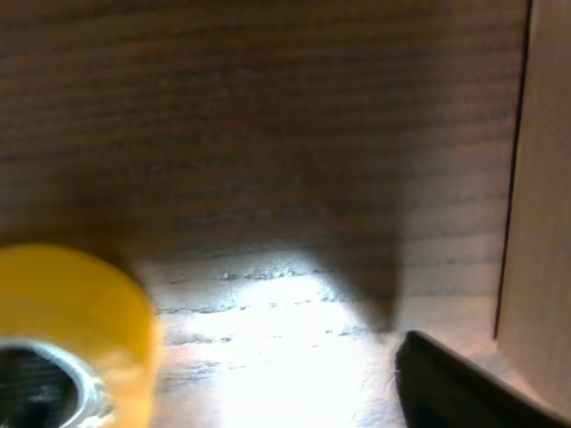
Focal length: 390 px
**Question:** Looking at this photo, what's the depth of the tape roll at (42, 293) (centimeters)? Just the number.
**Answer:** 7.3

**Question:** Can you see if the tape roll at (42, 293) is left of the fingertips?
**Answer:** yes

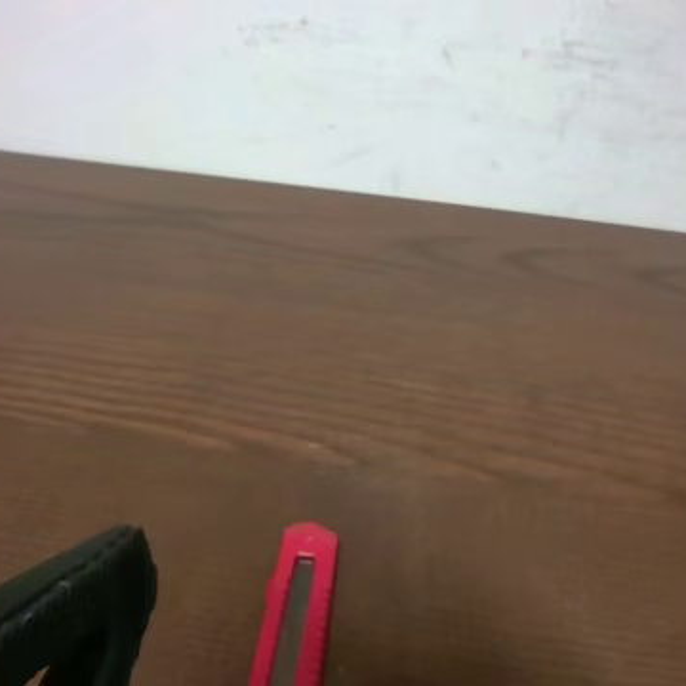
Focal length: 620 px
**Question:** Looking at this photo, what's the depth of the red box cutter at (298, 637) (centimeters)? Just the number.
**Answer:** 23.6

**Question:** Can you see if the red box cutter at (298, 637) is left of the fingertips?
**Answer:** yes

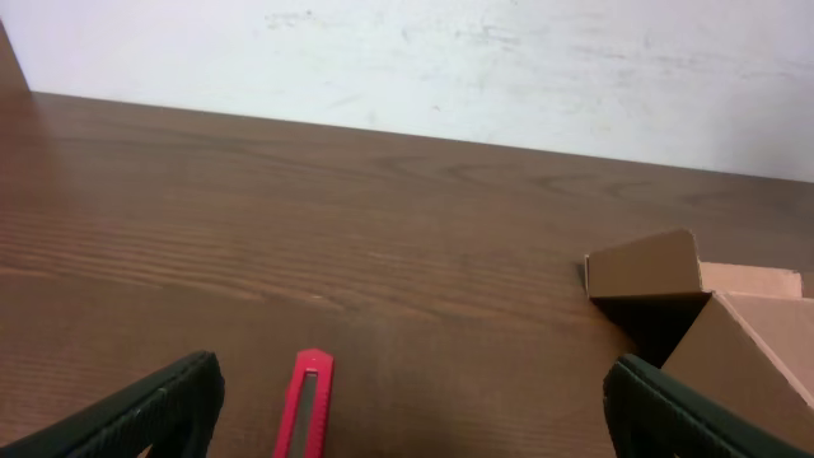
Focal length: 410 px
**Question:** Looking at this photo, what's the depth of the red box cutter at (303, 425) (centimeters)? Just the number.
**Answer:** 23.4

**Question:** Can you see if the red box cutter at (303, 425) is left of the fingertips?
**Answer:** yes

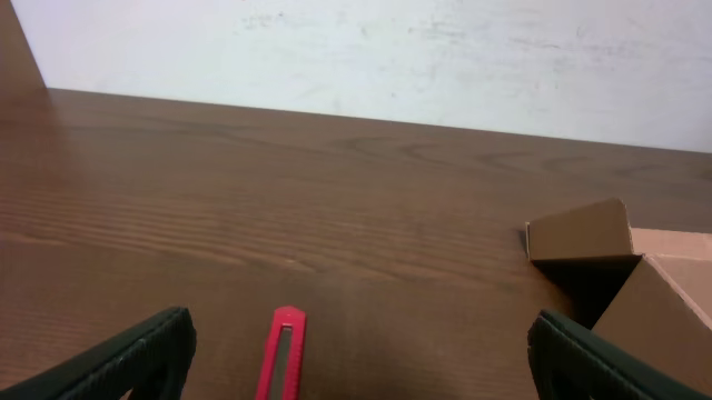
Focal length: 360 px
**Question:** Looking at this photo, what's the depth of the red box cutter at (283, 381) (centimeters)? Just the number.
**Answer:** 23.1

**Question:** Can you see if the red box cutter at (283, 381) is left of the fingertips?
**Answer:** yes

